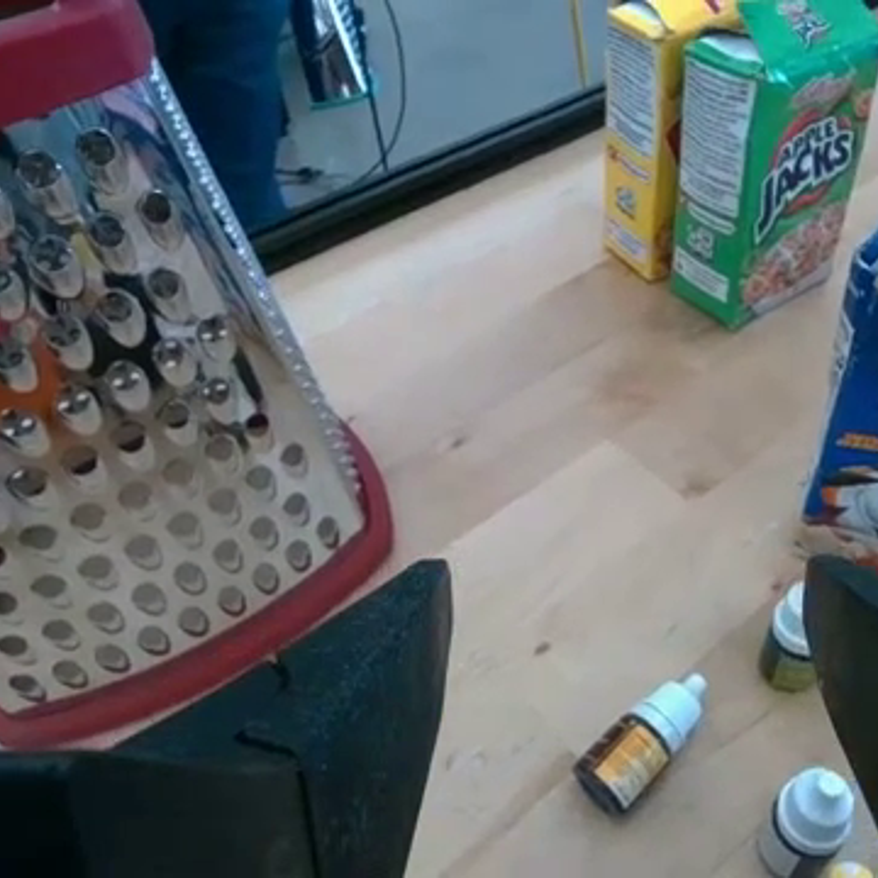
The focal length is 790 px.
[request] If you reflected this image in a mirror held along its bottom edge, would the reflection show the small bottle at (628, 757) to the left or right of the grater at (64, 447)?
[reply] right
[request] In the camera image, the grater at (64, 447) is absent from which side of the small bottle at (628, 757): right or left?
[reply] right
